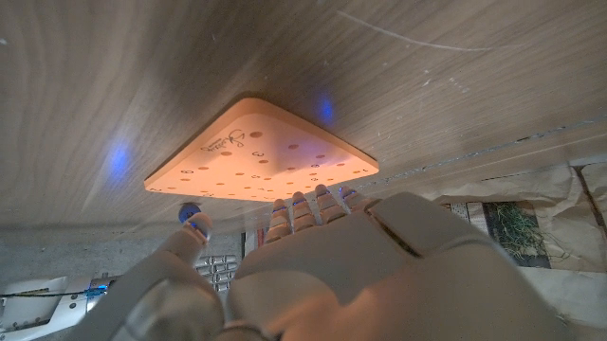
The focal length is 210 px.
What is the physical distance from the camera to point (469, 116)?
206 millimetres

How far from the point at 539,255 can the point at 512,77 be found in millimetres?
464

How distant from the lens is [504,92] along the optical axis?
177mm

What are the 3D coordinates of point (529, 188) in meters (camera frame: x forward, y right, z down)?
(0.448, 0.490, 0.023)

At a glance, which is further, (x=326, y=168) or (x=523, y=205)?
(x=523, y=205)

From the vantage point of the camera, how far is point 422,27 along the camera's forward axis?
0.344ft

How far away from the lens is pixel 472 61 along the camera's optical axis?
134 millimetres

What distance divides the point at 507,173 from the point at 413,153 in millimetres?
372

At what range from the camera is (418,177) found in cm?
40.9

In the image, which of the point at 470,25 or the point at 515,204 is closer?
the point at 470,25

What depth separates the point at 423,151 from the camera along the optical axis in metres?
0.27

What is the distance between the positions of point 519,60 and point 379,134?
0.329 feet

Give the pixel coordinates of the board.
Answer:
[261,155]

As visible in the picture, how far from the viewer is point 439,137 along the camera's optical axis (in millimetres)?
240

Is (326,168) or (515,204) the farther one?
(515,204)

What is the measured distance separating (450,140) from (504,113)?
5.2 cm

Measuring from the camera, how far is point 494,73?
151mm

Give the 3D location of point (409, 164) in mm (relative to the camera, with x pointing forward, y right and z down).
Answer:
(312, 163, -16)
